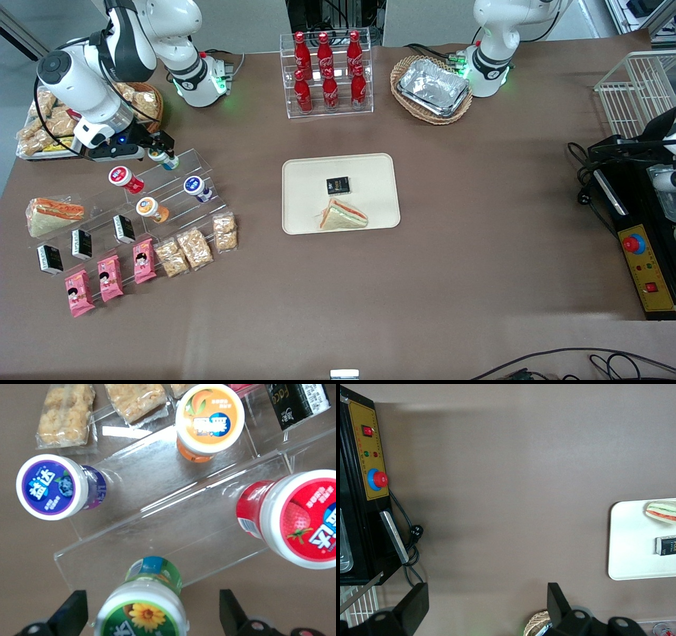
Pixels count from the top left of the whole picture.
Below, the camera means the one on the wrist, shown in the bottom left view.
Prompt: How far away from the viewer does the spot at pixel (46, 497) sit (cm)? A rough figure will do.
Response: about 19cm

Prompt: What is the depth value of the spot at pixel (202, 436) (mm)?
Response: about 181mm

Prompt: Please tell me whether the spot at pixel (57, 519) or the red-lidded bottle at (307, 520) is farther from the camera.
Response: the spot at pixel (57, 519)

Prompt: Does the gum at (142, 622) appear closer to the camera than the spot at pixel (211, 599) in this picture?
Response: yes

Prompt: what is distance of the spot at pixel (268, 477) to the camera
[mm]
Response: about 201mm

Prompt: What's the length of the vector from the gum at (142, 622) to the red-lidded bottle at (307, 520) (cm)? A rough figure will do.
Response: about 11cm

